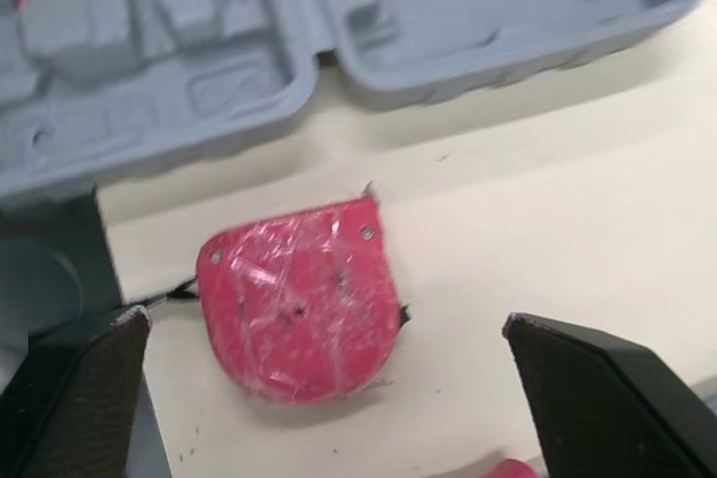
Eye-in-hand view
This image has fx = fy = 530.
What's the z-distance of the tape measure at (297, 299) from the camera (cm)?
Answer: 14.8 cm
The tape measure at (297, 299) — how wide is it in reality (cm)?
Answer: 5.5 cm
